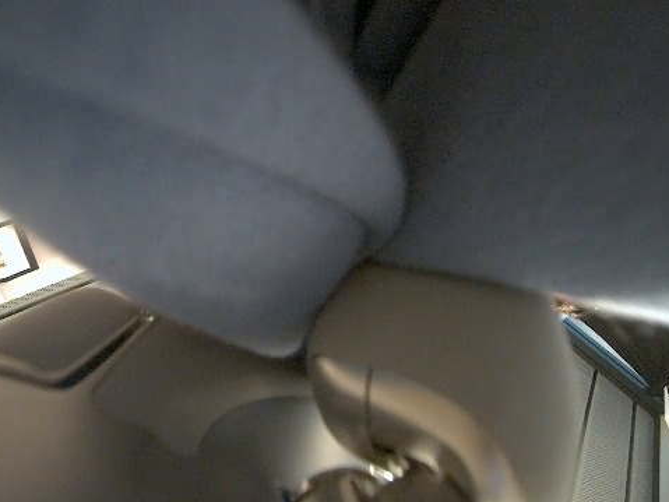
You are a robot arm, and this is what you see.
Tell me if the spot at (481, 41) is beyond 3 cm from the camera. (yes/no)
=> Yes
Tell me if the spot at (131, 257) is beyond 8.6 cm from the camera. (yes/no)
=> No
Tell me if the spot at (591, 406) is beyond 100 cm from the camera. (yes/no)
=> Yes
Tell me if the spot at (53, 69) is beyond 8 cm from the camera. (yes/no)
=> No
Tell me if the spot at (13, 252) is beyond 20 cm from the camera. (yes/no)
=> Yes
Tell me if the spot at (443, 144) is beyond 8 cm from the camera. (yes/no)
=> No
